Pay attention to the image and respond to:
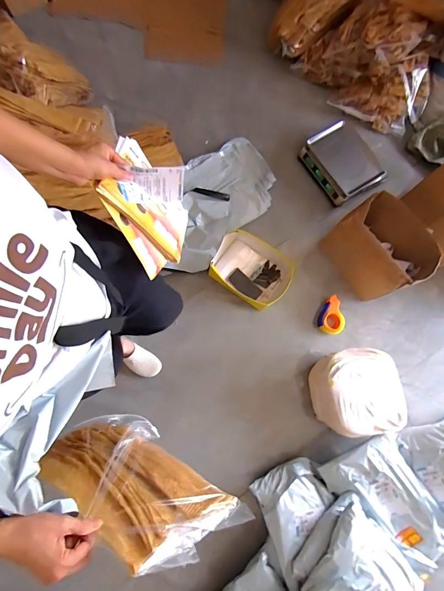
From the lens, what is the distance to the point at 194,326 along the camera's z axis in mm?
1386

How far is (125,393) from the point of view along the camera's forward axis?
124.1 centimetres

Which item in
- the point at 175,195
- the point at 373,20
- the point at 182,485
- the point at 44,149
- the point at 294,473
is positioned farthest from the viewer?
the point at 373,20

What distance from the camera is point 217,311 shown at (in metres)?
1.398

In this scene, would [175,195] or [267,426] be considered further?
[267,426]

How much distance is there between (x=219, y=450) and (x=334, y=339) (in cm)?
66.6

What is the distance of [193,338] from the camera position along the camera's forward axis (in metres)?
1.375

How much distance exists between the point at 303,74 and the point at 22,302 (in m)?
1.798

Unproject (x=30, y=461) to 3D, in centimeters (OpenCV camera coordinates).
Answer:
(-25.8, 22.3, 42.1)

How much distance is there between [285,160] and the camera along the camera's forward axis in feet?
5.087

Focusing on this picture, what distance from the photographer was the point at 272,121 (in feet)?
5.188

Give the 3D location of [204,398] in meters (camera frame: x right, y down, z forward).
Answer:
(-0.074, 0.425, 1.286)

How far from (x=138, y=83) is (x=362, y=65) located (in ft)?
3.728

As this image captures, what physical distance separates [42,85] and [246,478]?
1744 mm

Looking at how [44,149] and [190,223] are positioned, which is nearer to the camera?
[44,149]

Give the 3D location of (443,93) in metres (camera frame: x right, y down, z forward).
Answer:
(0.972, -0.890, 1.374)

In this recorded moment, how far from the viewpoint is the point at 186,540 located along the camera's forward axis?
46.4 cm

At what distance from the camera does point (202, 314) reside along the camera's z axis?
1393 mm

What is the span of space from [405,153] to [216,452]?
1673 millimetres

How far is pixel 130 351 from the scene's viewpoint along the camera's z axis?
4.022 ft

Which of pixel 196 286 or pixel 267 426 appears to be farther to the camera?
pixel 196 286

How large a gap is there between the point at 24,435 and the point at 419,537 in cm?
124.8

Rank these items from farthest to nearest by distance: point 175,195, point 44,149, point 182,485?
point 175,195, point 182,485, point 44,149
